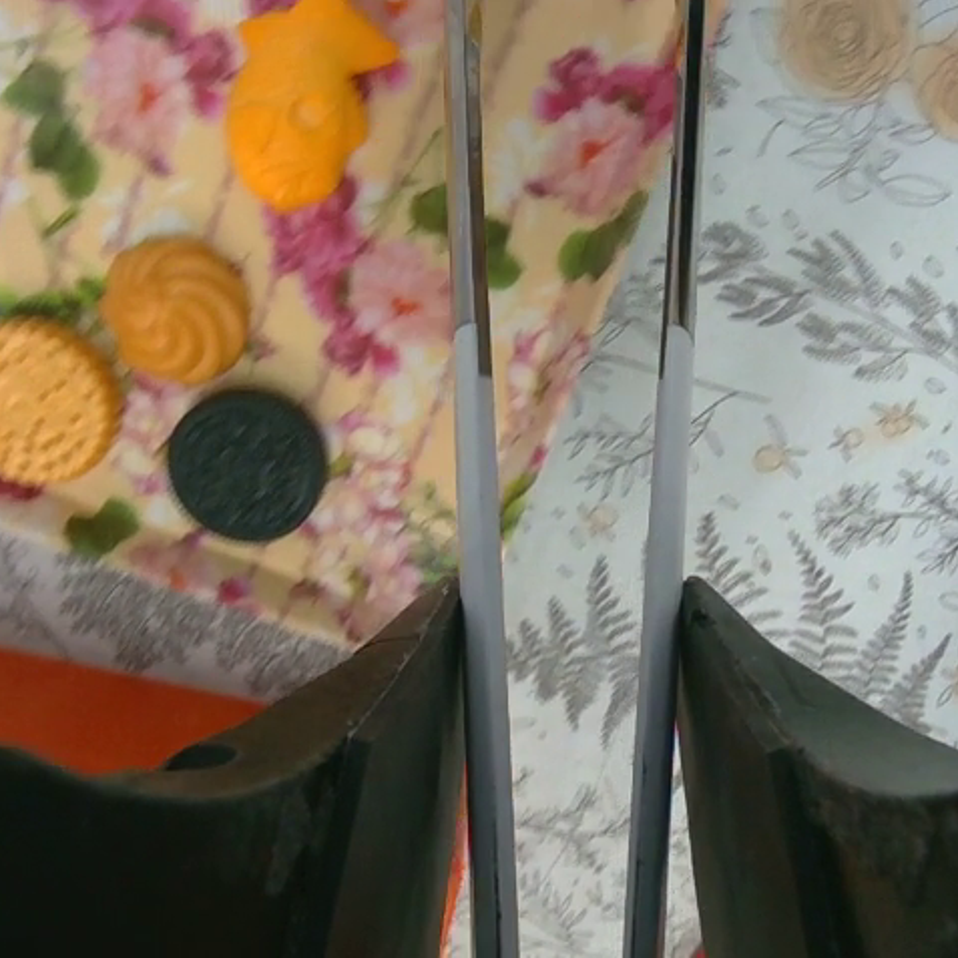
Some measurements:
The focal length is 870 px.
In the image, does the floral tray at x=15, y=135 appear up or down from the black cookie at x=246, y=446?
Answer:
up
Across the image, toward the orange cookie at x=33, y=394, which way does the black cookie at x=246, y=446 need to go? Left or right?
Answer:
left
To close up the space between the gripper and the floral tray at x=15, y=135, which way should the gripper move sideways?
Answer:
left
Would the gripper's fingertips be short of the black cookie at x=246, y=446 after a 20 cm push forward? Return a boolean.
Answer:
False
